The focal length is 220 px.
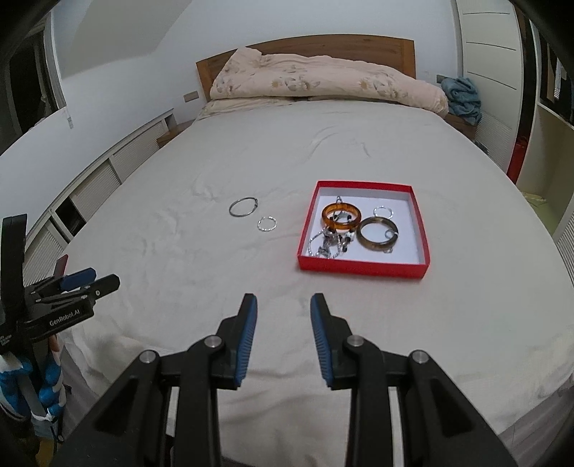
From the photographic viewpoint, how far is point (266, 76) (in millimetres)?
1200

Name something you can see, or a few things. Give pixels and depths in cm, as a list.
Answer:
- red tray [362, 268]: 30.5 cm

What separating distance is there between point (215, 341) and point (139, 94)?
2.19 metres

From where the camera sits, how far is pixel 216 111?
54.04 inches

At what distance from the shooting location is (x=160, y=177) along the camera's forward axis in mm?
750

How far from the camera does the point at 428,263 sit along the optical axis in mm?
272

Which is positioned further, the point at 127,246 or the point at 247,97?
the point at 247,97

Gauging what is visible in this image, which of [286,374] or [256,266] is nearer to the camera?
[286,374]

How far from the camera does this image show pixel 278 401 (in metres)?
0.21

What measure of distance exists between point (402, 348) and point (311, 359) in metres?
0.12

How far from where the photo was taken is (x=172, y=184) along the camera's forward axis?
2.194ft

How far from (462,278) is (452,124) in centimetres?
160.6

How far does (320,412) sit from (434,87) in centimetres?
167.4

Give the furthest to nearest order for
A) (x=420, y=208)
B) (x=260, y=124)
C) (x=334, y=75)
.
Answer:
(x=334, y=75) → (x=260, y=124) → (x=420, y=208)

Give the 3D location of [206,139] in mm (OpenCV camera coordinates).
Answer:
(-388, -505, 965)

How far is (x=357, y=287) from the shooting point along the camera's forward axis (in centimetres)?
31.0

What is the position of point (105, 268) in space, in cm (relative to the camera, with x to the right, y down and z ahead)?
(-47.4, 7.1, 43.7)

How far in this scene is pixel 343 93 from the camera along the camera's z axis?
1112mm
